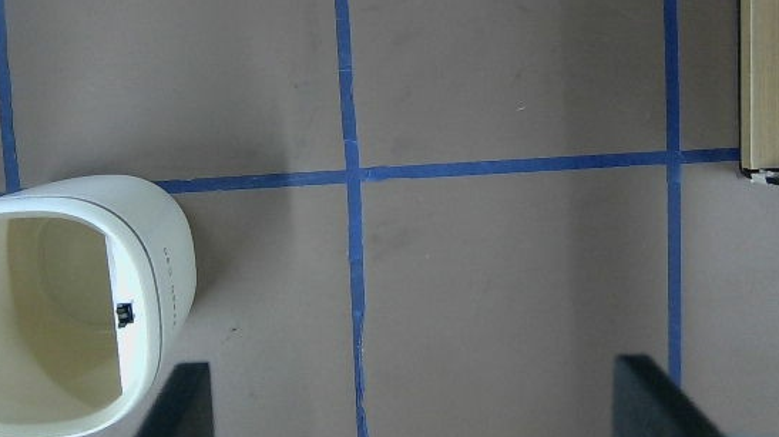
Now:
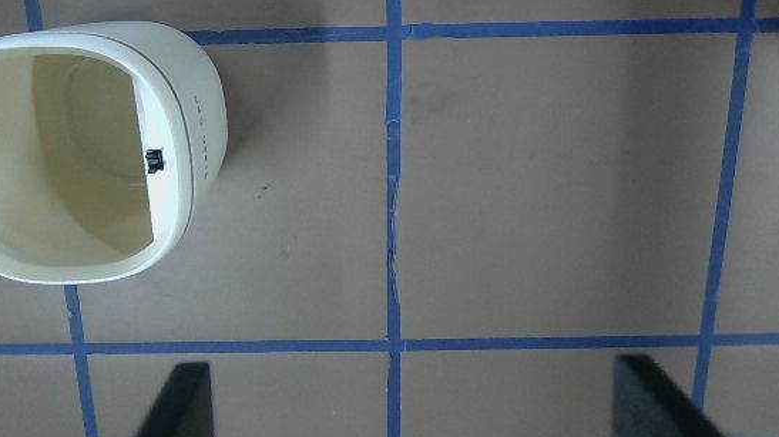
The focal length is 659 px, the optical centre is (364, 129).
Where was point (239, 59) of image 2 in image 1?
[208, 205]
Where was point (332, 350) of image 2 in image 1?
out of view
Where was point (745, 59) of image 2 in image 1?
[676, 187]
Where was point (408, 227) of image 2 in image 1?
[374, 362]
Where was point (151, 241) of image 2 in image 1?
[120, 394]
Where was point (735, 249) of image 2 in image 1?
[691, 370]
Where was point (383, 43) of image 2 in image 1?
[344, 185]
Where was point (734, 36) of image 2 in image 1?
[663, 167]
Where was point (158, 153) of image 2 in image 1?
[128, 306]
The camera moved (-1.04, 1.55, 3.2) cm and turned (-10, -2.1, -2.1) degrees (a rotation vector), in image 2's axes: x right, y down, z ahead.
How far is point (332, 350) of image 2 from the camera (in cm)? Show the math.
Same point in image 1: out of view, so can't triangulate
Estimated depth ~ 50.7 cm
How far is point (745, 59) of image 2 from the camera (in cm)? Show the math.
Same point in image 1: (676, 187)
Lens distortion: small
Without the rotation = (676, 187) rotated by (10, 2.1, 2.1) degrees = (705, 84)
Shift in x = 705 - 745 = -40 px
Pixels from centre = 705 - 364 = 341 px
Depth = (focal length * move right - pixels from centre * move ahead) / shift = (659 * (-1.04) - 341 * 3.2) / (-40) = (-685.36 - 1091.2) / (-40) = -1776.56 / (-40) = 44.4 cm
